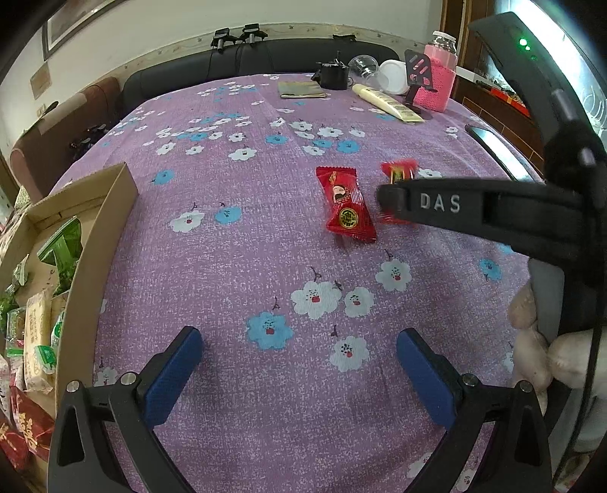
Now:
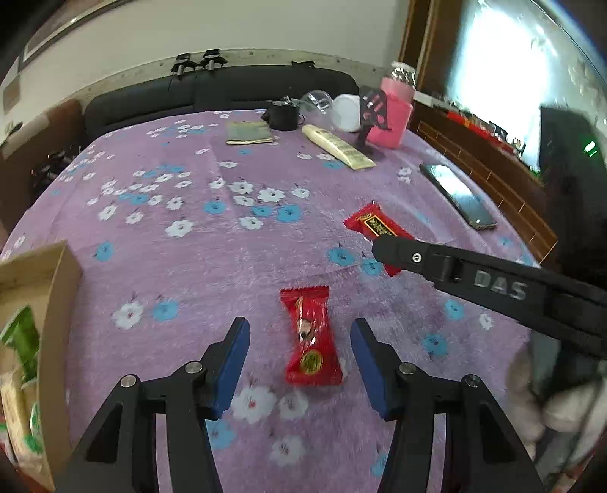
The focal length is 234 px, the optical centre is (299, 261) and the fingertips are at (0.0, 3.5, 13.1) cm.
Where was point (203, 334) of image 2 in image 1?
[267, 234]
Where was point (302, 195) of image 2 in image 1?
[359, 135]
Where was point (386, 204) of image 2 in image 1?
[436, 150]
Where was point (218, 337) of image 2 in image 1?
[283, 236]
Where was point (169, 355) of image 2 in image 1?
[229, 252]
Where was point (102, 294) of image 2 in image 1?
[159, 208]
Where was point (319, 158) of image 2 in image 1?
[371, 111]
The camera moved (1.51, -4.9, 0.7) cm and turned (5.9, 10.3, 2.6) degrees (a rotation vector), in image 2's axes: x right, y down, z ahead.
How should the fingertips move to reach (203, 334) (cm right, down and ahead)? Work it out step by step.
In image 1: (267, 234)
Lens distortion: too large to triangulate
Depth ≈ 13.8 cm
Right of the camera ≈ -6.3 cm
Down from the camera ≈ 4.8 cm
Offset = (right, down, depth) - fingertips = (-6.3, 4.8, 13.8) - (0.0, 3.5, 13.1) = (-6.3, 1.3, 0.7) cm
Between the fingers? no
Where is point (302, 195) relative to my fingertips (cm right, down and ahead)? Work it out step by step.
In image 1: (359, 135)
Lens distortion: too large to triangulate
Depth ≈ 24.8 cm
Right of the camera ≈ 0.3 cm
Down from the camera ≈ -7.2 cm
Offset = (right, down, depth) - fingertips = (0.3, -7.2, 24.8) - (0.0, 3.5, 13.1) = (0.3, -10.7, 11.7) cm
Between the fingers? no
